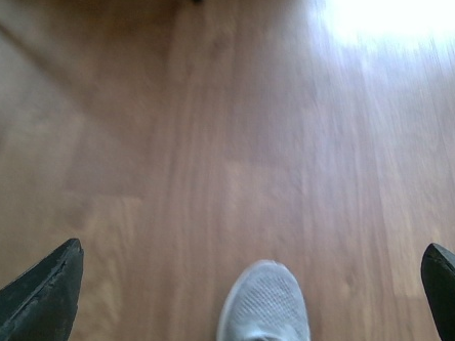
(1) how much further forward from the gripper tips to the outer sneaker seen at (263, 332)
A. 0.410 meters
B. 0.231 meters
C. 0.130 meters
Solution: B
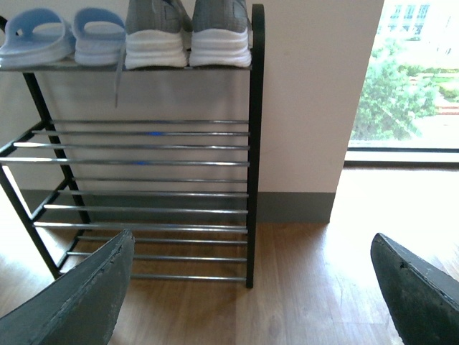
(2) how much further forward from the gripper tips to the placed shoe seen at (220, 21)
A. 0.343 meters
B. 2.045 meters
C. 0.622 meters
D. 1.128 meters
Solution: A
